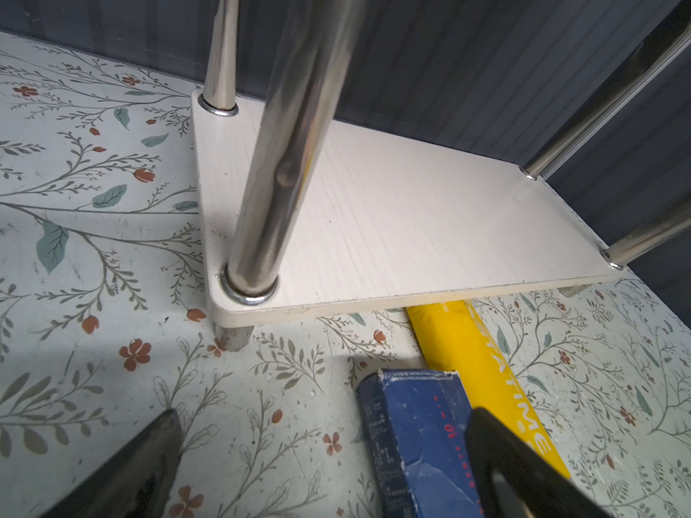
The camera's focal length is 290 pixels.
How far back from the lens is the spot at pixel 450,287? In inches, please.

around 8.7 in

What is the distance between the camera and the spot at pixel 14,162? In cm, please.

around 19.5 cm

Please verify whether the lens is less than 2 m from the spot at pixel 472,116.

yes

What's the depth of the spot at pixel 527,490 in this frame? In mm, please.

around 72 mm

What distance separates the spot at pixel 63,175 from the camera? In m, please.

around 0.206 m

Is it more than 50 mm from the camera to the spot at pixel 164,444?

yes

